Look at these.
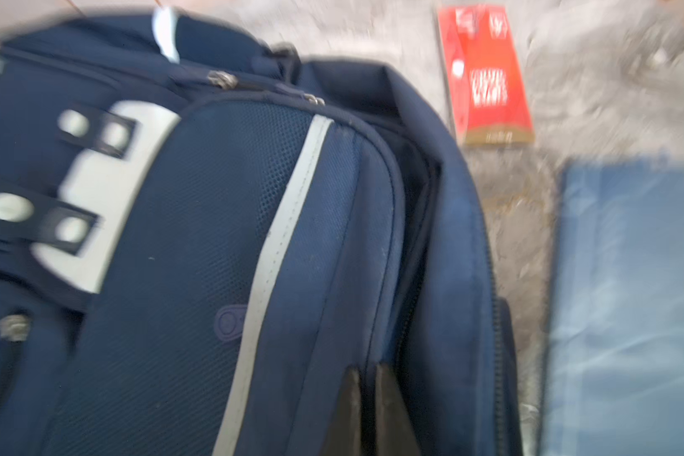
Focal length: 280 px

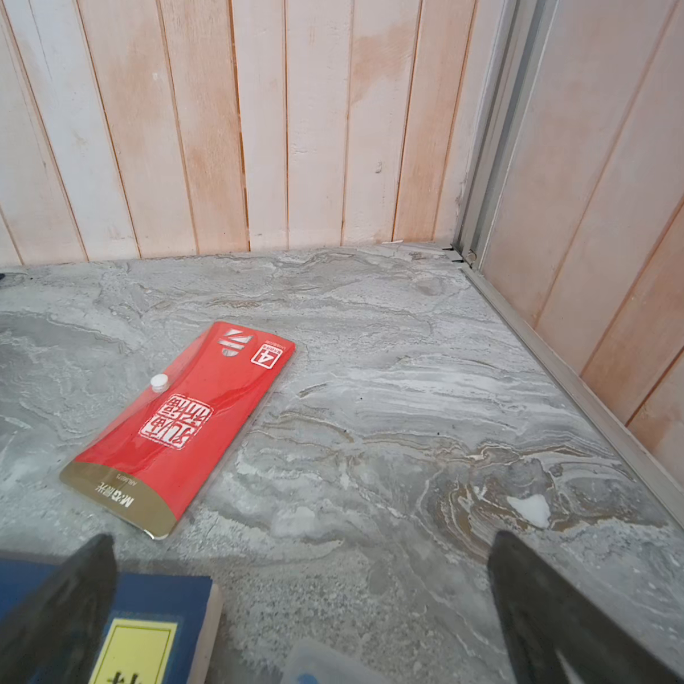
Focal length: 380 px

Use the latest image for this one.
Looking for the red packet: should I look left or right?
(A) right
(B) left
B
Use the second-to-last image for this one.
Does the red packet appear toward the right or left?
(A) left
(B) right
B
